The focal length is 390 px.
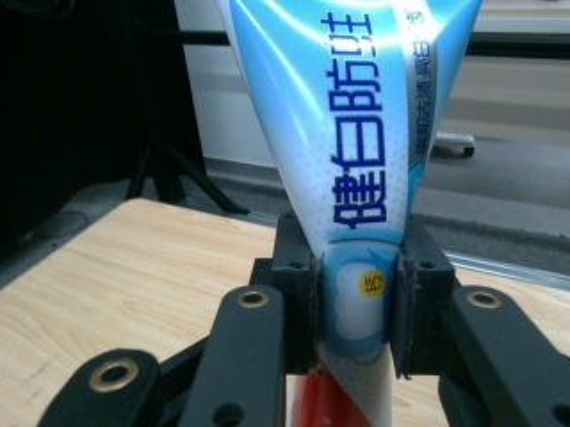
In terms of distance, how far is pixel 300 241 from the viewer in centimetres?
8.7

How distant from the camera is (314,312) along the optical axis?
8.1 cm

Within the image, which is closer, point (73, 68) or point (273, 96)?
point (273, 96)

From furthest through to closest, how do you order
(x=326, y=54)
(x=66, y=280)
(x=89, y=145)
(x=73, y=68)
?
(x=89, y=145) > (x=73, y=68) > (x=66, y=280) > (x=326, y=54)

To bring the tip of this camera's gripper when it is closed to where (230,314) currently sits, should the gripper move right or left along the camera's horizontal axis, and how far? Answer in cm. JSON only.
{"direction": "left", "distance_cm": 2.6}

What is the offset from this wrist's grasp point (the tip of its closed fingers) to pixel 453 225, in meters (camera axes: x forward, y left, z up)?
(1.360, -0.643, -0.039)

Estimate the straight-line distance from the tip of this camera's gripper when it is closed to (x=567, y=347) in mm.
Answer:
364

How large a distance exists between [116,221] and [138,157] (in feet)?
3.76

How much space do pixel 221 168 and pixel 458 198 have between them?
112.1 cm

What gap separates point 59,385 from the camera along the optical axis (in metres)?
0.38

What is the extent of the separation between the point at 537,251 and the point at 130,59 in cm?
158.6

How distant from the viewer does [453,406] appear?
0.07m

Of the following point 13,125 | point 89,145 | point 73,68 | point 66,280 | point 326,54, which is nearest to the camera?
point 326,54

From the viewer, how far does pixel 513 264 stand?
4.169 ft

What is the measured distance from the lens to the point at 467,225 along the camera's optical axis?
1.46 m

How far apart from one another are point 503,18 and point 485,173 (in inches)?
31.47

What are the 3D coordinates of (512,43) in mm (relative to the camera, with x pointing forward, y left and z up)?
(929, -571, 428)

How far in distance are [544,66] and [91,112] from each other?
5.063ft

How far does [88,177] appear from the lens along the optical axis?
5.028ft

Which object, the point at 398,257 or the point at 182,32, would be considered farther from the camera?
the point at 182,32

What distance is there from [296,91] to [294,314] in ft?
0.15

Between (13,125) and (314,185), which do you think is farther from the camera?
(13,125)

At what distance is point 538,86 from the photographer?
1186 mm

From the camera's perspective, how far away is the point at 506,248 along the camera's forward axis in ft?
4.37

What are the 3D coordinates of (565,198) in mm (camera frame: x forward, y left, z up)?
(1525, -1168, 63)

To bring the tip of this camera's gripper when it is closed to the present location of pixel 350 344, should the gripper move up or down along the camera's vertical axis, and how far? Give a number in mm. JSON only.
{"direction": "down", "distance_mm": 23}

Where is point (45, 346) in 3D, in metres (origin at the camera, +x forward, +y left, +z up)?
(0.416, 0.247, -0.138)
